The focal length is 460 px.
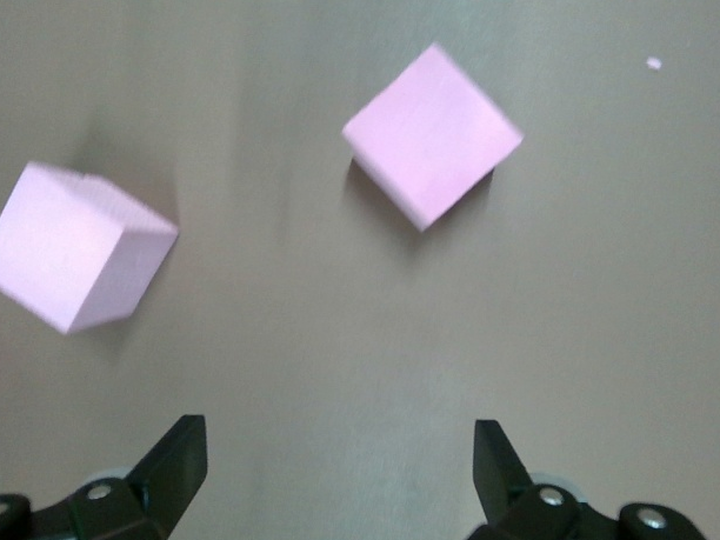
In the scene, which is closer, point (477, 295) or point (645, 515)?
point (645, 515)

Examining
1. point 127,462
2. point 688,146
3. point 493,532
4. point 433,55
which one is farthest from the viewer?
point 127,462

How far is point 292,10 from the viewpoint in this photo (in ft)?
0.894

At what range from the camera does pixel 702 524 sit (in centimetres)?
27.5

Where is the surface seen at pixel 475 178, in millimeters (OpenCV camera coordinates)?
(54, -43, 212)

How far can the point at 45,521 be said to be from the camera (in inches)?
4.05

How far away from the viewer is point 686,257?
0.264 meters

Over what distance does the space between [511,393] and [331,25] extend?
24.8 cm

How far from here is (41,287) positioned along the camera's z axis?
23.4cm

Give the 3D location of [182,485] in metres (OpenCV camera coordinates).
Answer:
(-0.052, 0.063, 0.134)

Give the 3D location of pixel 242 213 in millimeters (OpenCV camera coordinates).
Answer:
(-72, -35, 283)

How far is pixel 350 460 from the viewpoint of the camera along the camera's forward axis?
289mm

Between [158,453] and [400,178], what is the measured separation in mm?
149

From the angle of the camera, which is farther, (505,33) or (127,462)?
(127,462)

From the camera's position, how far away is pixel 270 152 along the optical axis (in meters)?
0.279

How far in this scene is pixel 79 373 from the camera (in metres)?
0.299

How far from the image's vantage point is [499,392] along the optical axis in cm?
27.8

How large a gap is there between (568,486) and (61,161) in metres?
0.378

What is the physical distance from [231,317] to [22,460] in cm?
17.4

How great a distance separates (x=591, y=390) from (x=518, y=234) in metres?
0.105

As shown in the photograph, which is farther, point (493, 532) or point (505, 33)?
point (505, 33)

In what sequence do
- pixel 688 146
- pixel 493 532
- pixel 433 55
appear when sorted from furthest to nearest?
1. pixel 688 146
2. pixel 433 55
3. pixel 493 532

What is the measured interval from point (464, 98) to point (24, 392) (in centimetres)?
32.8
